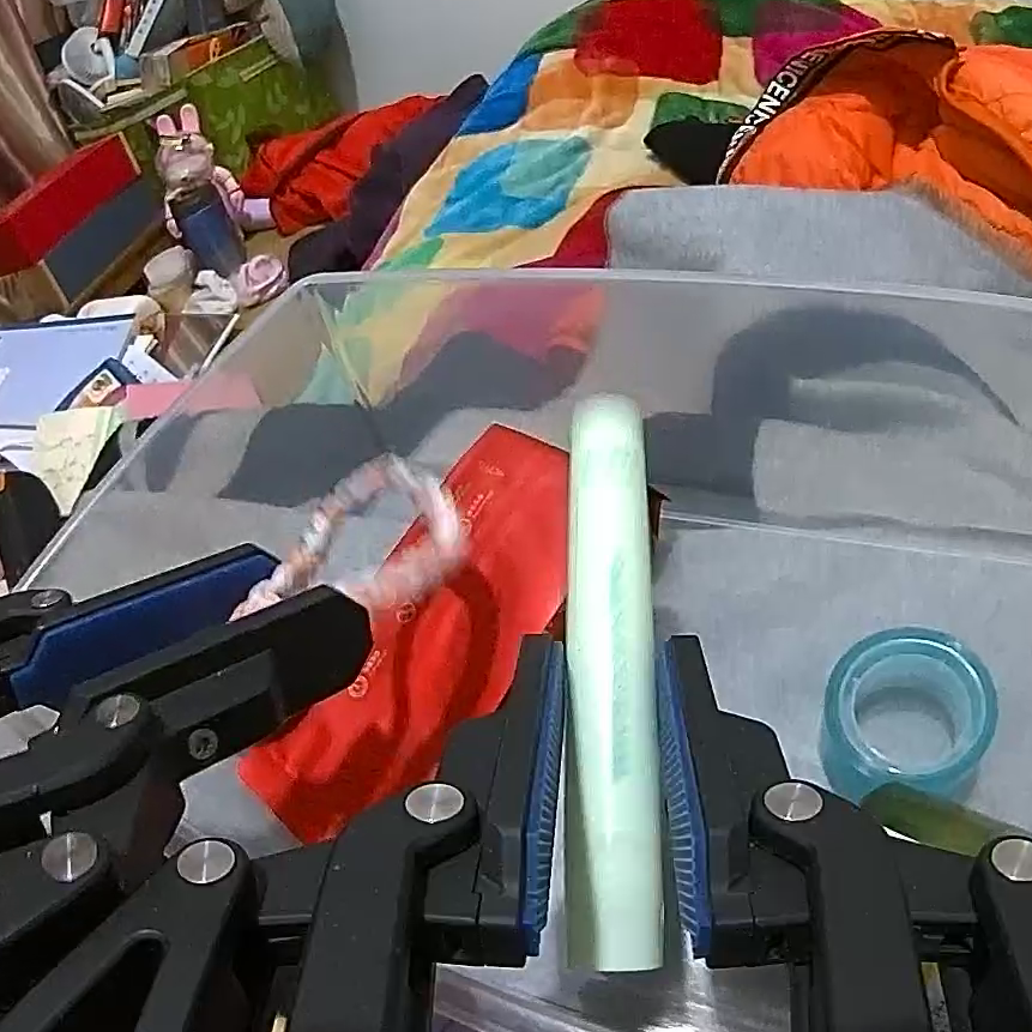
Prompt: Give a pixel on the pale green tube, and its distance along the optical axis in centimeters. Answer "unknown" if you can't see it.
Response: (609, 679), 11.0 cm

Prompt: Point to a red packet, then give the depth in centimeters. Answer "unknown" if you can't see it.
Response: (423, 643), 18.0 cm

Prompt: Is there a blue tape roll in view?
Response: yes

